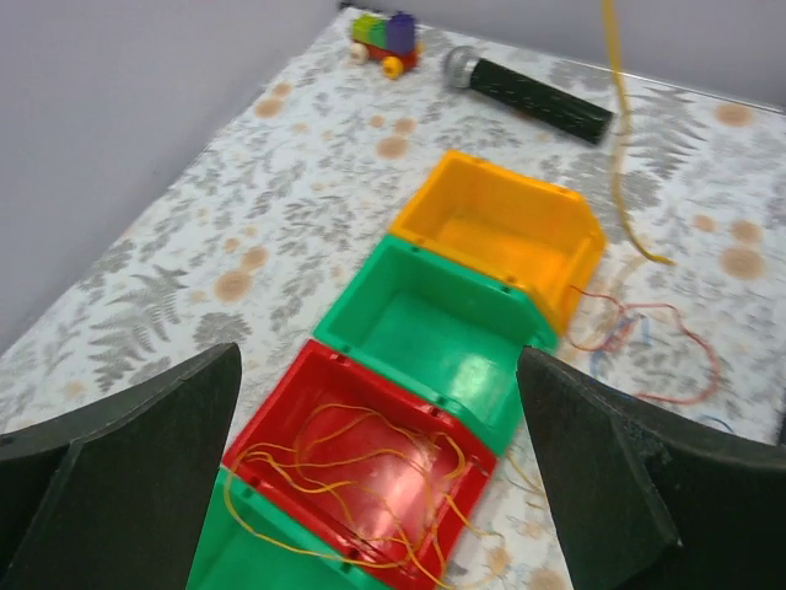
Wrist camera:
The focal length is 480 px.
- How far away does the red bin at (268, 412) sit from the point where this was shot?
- About 0.377 m.
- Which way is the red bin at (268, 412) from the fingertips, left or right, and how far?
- 0.089 m left.
